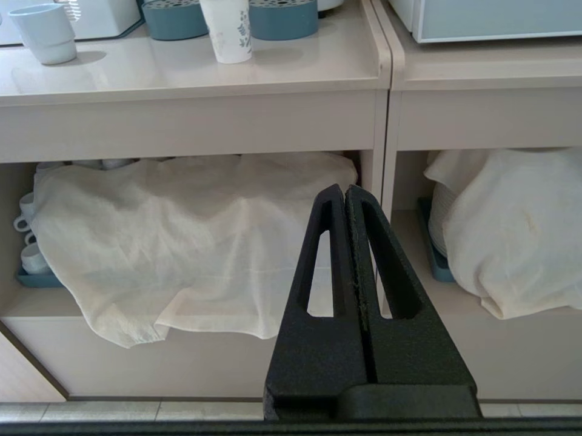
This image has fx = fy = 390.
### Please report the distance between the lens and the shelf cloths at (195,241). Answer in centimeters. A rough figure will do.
81

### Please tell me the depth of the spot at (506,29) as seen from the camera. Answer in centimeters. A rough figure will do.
53

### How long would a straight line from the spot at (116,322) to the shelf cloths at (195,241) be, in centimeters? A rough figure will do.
25

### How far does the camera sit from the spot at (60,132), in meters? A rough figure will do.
0.58

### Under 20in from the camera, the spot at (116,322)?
Nope.

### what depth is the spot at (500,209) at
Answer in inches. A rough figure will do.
28

